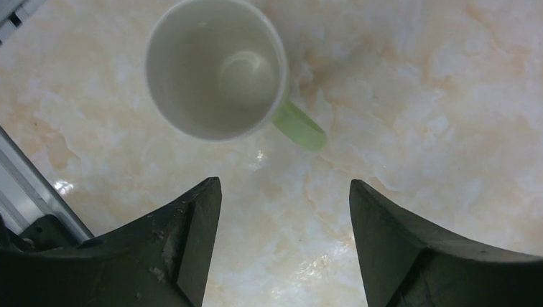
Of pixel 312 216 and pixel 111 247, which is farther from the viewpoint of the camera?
pixel 312 216

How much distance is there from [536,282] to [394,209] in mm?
61

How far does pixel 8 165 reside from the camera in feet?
1.010

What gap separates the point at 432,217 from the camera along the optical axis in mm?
269

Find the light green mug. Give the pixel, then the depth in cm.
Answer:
[217, 64], 26.4 cm

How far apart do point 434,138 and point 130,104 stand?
27.0 cm

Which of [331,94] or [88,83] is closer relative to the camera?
[331,94]

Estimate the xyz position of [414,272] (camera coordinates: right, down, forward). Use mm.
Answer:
(34, 28, 73)

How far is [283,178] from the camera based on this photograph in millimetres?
279

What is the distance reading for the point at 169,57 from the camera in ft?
0.617

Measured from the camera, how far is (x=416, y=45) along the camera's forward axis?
0.248m

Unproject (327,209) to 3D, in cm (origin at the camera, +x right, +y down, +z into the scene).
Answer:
(5.1, 5.0, 27.9)

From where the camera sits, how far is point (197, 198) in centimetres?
11.5

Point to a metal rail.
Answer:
[9,176]

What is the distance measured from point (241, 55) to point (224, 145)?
8.1 cm

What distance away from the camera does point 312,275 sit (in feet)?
0.957

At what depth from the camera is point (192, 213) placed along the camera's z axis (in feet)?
0.348

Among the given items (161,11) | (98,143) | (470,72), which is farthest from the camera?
(98,143)

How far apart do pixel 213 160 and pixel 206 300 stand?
14.2 centimetres
